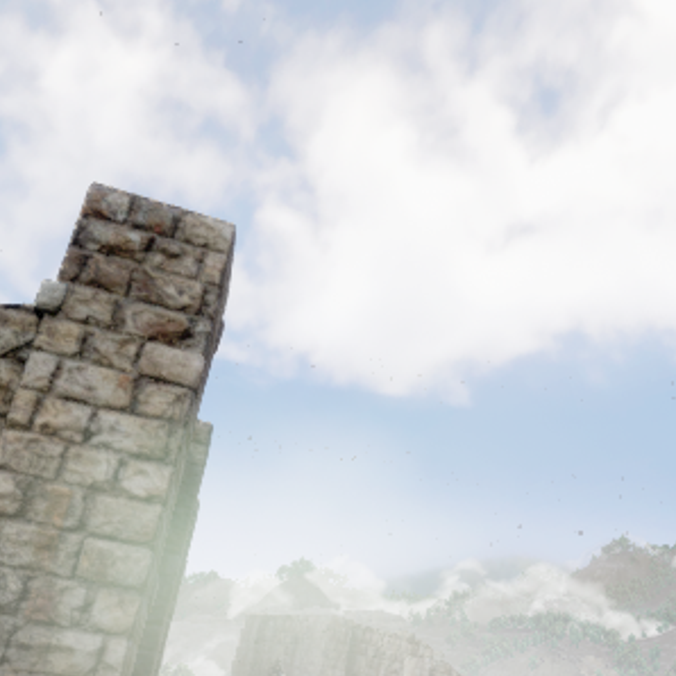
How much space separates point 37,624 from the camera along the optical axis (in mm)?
5086

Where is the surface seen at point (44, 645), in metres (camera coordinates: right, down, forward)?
(-2.06, 2.18, 5.04)

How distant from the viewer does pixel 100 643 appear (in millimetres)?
5110

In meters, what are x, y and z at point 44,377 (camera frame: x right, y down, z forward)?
(-2.30, 0.35, 5.87)

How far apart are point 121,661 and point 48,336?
260 centimetres

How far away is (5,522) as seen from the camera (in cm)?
534

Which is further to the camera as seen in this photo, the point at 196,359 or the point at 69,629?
the point at 196,359

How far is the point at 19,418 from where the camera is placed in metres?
5.69

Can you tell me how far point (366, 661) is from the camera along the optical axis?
29.4 meters

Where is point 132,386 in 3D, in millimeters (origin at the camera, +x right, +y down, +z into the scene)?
(-1649, 429, 5987)

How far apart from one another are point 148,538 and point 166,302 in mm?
2017

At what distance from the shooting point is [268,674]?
30.0m

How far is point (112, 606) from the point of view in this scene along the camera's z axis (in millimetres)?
5229

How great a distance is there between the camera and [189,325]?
249 inches

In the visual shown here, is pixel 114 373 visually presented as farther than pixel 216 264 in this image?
No

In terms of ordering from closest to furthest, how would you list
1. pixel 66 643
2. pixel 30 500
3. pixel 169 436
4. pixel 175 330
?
1. pixel 66 643
2. pixel 30 500
3. pixel 169 436
4. pixel 175 330

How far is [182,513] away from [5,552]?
209 inches

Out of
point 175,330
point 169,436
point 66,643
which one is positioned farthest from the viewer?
point 175,330

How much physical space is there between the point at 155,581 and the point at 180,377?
1.82 metres

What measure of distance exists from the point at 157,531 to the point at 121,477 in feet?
1.67

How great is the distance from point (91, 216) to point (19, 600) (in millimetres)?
3227

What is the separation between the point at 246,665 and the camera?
101ft
